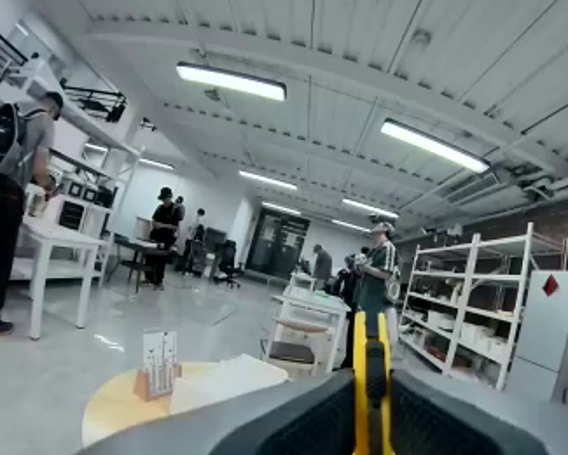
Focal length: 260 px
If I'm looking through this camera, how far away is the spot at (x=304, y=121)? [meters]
3.631 m.
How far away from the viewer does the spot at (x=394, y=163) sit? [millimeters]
3860 mm.
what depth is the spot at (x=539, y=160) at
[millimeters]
1928 mm.
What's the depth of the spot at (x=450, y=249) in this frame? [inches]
135.7 in.
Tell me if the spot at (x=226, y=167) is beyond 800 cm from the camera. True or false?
False.
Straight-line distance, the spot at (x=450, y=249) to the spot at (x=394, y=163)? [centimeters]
162.1 cm.
